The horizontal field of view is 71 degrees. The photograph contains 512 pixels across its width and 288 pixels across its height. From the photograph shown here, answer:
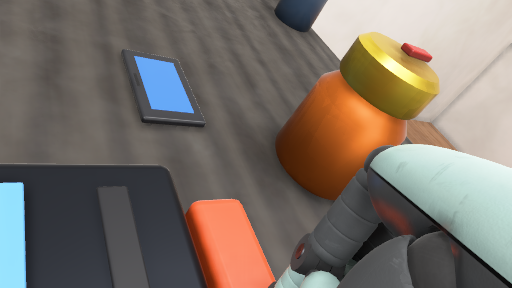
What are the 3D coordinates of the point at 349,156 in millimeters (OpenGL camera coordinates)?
(88, -12, -340)

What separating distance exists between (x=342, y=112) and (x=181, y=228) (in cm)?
19.7

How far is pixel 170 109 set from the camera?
1.145ft

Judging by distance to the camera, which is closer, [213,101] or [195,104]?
[195,104]

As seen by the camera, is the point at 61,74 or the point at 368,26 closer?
the point at 61,74

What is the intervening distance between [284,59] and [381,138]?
0.309 metres

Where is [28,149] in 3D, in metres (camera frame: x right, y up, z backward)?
(-0.161, -0.004, -0.256)

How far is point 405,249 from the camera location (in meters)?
0.074

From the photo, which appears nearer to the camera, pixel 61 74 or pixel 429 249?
pixel 429 249

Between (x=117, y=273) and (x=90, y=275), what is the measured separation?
10mm

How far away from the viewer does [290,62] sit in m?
0.601

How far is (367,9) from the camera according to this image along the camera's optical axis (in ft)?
6.208

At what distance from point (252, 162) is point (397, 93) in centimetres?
14.9

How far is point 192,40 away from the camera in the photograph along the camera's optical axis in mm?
492

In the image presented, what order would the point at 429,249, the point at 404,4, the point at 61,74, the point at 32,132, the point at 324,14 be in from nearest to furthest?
the point at 429,249 → the point at 32,132 → the point at 61,74 → the point at 324,14 → the point at 404,4

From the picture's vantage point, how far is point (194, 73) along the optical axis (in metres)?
0.433

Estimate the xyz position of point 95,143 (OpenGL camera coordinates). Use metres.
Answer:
(-0.127, 0.000, -0.288)

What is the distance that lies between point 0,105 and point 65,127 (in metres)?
0.046

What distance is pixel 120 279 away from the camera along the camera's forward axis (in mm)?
149

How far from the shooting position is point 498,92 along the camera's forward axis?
2774 millimetres

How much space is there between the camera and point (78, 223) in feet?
0.525

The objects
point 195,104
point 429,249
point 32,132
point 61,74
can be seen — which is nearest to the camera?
point 429,249

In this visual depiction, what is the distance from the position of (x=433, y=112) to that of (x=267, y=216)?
123.60 inches
